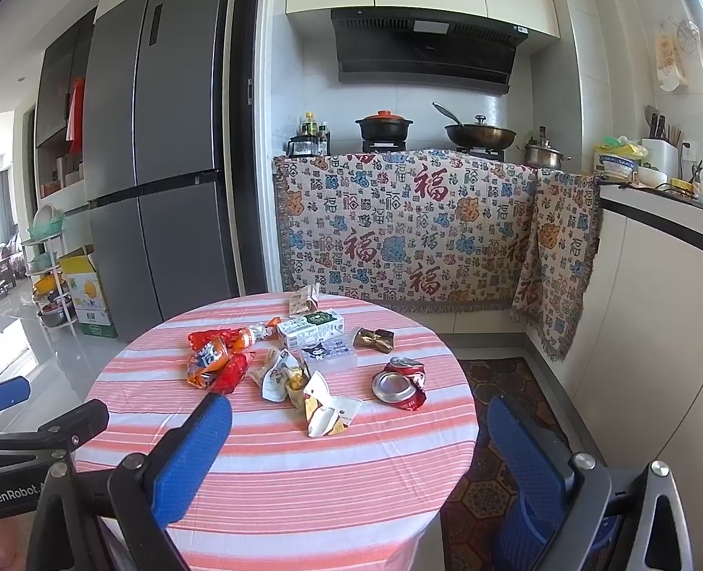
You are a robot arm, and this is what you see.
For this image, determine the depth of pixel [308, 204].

Around 105.3 cm.

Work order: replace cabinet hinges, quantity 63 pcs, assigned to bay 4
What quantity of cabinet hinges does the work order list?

63 pcs

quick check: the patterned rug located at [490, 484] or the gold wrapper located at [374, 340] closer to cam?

The gold wrapper is closer to the camera.

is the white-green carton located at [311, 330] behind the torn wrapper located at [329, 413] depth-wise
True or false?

True.

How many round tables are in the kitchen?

There is one round table.

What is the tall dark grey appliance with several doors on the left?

a refrigerator

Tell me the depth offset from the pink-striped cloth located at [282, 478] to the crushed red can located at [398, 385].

Approximately 12.2 cm.

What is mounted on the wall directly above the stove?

a black range hood

